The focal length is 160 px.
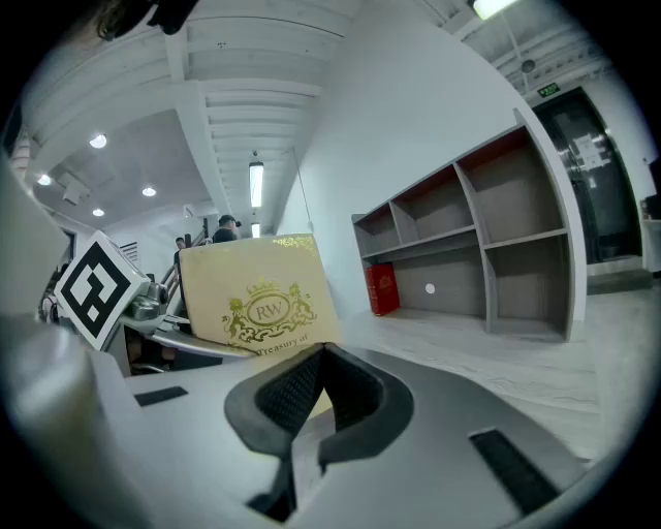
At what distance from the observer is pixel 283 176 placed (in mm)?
2445

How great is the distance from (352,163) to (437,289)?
0.98 m

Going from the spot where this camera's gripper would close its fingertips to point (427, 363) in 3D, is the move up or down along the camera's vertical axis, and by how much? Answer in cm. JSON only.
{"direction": "down", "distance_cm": 22.4}

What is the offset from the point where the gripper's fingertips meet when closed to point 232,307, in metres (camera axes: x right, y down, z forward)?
(-0.083, -0.013, 0.021)

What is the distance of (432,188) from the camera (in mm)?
557

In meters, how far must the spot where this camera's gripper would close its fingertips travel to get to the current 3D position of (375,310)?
0.79

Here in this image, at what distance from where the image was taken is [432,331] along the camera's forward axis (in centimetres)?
50.7

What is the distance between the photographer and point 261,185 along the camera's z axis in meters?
2.06

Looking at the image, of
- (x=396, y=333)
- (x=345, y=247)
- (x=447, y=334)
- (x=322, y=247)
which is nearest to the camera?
(x=447, y=334)

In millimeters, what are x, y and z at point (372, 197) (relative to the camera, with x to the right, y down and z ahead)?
(265, -422, 937)

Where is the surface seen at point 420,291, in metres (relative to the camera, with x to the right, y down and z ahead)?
(0.469, 0.146, 0.742)

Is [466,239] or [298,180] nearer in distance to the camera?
[466,239]

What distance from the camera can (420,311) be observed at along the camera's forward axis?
0.72 meters

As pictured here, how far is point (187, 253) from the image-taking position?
122 millimetres

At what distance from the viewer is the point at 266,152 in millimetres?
1858

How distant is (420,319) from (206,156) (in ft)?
8.34

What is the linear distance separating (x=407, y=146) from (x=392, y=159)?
0.11 meters

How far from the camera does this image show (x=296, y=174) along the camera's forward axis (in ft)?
6.35

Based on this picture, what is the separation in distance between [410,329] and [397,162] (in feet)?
2.71

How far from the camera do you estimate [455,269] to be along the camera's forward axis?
56.2cm

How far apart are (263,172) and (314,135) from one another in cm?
128.6

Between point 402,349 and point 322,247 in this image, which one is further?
point 322,247

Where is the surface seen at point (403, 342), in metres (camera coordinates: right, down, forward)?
(0.263, 0.285, 0.501)

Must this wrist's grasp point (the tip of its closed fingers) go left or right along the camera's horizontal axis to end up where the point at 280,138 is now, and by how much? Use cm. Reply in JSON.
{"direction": "left", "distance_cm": 66.7}

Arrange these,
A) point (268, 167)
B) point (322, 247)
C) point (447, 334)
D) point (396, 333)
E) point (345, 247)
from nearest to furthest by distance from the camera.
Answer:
point (447, 334) < point (396, 333) < point (345, 247) < point (322, 247) < point (268, 167)

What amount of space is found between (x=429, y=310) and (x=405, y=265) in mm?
270

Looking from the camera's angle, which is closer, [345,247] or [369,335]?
[369,335]
